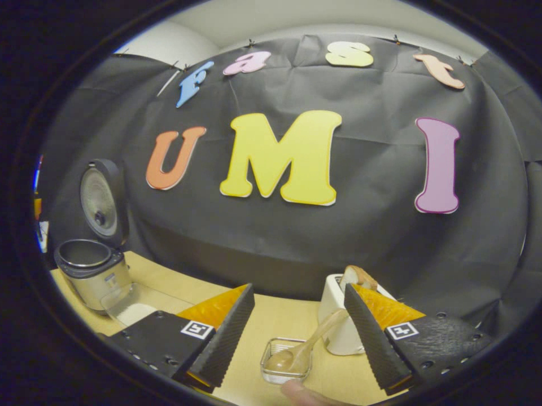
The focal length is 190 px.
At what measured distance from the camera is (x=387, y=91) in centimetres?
39.6

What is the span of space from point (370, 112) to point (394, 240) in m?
0.401

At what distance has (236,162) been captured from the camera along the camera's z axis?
0.541 metres

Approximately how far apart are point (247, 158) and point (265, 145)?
0.067 m

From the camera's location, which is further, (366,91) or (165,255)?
(165,255)

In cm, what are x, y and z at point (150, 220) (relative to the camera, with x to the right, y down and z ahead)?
(-50.7, 6.5, 65.0)

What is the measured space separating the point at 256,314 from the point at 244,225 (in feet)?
0.956

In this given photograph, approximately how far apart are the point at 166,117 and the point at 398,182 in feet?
3.397

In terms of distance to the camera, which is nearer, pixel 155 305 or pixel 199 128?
pixel 155 305

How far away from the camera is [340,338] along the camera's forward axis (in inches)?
8.53

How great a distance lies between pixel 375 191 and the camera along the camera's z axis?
1.267 feet

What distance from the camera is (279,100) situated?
0.518 metres

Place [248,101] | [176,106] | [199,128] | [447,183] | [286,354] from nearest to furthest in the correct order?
[286,354] < [447,183] < [248,101] < [199,128] < [176,106]

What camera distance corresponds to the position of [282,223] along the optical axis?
18.71 inches

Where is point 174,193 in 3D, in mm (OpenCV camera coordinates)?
(-358, -47, 617)

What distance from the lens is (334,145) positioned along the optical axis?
43.0cm

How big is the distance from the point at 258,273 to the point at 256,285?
0.057m

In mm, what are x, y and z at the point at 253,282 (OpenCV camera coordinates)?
(-62, 279, 529)

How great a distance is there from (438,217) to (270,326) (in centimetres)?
54.4

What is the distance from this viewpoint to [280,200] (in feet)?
1.575

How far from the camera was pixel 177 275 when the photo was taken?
60.8cm

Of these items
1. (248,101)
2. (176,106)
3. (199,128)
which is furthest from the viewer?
(176,106)

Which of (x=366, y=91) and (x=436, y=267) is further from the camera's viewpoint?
(x=366, y=91)
